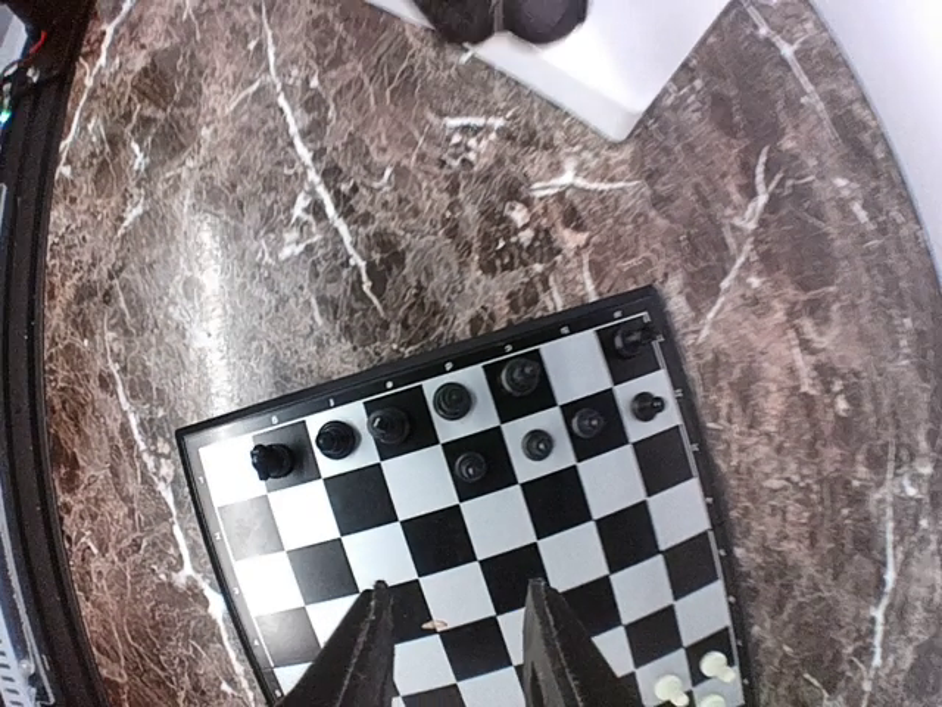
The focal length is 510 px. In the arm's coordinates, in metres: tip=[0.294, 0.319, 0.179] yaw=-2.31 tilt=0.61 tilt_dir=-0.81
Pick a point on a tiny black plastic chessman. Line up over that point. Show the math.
Tiny black plastic chessman: at (273, 460)
Spot straight below the gripper: (445, 508)
Error right in the image ≈ -0.084 m
Error up in the image ≈ 0.024 m
Image right, in the arm's axes = (cos(yaw), sin(yaw)) = (cos(-2.31), sin(-2.31)) = (-0.674, -0.739)
Image up, in the arm's axes = (-sin(yaw), cos(yaw)) = (0.739, -0.674)
Move = error right × image right + error up × image up = -0.084 × (-0.674, -0.739) + 0.024 × (0.739, -0.674) = (0.074, 0.046) m
New position = tip + move = (0.294, 0.319) + (0.074, 0.046) = (0.368, 0.365) m
Distance to move = √(0.074² + 0.046²) = 0.087 m
Lined up to begin with (within 0.02 m)? 0.087 ≥ 0.02, so no
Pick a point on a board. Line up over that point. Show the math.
Board: at (613, 516)
Spot straight below the gripper: (445, 508)
Error right in the image ≈ 0.086 m
Error up in the image ≈ -0.008 m
Image right, in the arm's axes = (cos(yaw), sin(yaw)) = (cos(-2.31), sin(-2.31)) = (-0.674, -0.739)
Image up, in the arm's axes = (-sin(yaw), cos(yaw)) = (0.739, -0.674)
Move = error right × image right + error up × image up = 0.086 × (-0.674, -0.739) + (-0.008) × (0.739, -0.674) = (-0.064, -0.058) m
New position = tip + move = (0.294, 0.319) + (-0.064, -0.058) = (0.230, 0.261) m
Distance to move = √((-0.064)² + (-0.058)²) = 0.086 m
Lined up to begin with (within 0.02 m)? 0.086 ≥ 0.02, so no
